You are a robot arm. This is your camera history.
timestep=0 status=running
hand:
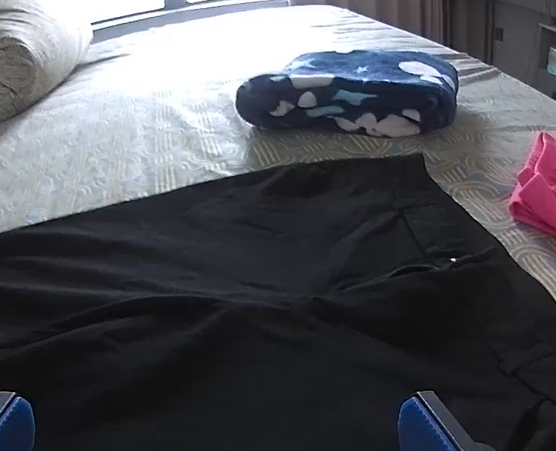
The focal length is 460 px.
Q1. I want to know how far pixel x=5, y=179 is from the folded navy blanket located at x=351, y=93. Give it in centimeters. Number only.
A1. 52.4

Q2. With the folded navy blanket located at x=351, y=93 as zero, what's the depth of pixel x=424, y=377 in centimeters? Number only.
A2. -27.9

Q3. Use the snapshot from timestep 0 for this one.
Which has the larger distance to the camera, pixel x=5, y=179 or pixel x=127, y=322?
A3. pixel x=5, y=179

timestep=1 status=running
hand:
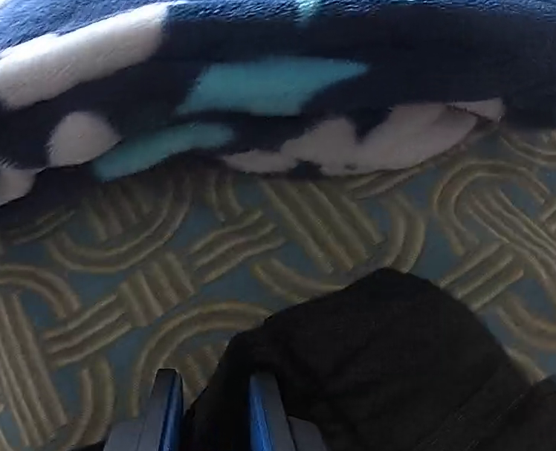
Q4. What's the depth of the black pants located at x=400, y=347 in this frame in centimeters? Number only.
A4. 14.6

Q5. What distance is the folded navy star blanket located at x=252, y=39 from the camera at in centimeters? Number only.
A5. 12.0

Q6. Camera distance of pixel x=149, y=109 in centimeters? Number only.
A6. 12.9

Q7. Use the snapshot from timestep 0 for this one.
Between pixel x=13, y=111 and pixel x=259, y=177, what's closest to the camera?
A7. pixel x=259, y=177

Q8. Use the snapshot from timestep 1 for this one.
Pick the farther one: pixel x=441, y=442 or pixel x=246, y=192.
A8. pixel x=246, y=192

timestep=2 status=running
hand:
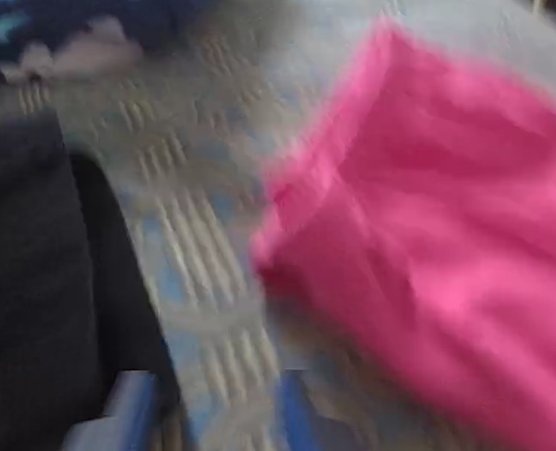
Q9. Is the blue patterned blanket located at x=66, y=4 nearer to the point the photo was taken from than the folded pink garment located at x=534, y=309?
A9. Nope

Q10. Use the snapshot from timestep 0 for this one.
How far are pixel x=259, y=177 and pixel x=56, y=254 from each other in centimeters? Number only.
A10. 23.7

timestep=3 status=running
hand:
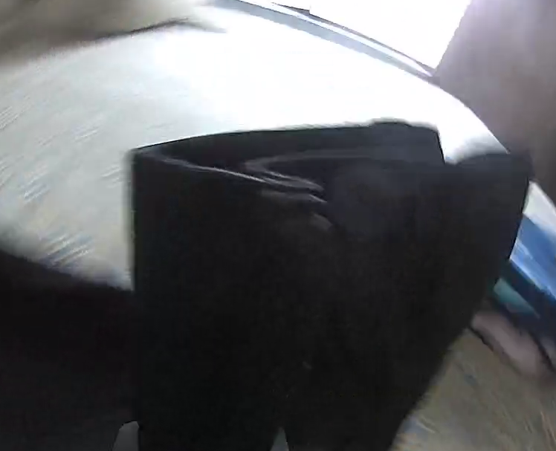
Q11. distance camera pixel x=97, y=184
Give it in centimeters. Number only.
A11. 32.8

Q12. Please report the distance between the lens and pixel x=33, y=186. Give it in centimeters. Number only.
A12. 30.0

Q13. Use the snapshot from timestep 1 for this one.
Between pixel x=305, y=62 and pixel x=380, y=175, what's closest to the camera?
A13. pixel x=305, y=62

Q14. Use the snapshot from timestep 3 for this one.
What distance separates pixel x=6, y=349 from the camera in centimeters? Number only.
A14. 18.0

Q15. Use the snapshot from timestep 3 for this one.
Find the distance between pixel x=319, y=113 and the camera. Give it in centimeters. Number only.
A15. 65.9

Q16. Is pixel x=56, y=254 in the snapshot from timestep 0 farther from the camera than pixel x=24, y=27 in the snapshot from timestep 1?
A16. Yep

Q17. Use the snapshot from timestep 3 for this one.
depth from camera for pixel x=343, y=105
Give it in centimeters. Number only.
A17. 74.9

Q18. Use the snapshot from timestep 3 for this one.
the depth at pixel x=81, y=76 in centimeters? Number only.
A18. 49.4

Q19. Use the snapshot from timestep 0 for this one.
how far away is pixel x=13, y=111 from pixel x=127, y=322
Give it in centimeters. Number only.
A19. 78.7

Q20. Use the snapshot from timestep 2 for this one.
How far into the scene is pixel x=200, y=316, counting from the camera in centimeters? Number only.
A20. 17.7

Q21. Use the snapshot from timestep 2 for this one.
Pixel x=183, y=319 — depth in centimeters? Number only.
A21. 17.6

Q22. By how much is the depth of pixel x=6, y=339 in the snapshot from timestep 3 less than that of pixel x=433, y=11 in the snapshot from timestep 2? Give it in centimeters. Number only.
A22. 15.0

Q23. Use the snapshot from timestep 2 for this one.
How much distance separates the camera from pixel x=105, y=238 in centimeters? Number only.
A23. 19.5

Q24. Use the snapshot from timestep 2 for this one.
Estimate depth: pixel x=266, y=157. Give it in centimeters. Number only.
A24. 23.0

